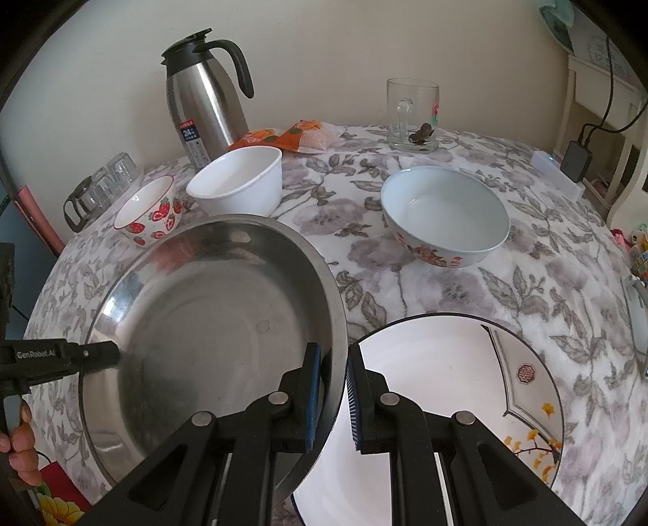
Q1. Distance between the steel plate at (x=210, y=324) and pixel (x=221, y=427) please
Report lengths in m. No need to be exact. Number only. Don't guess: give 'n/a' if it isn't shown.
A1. 0.13

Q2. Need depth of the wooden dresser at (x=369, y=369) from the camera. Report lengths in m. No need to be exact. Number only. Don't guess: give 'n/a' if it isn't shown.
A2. n/a

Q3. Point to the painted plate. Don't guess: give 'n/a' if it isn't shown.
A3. (x=444, y=384)

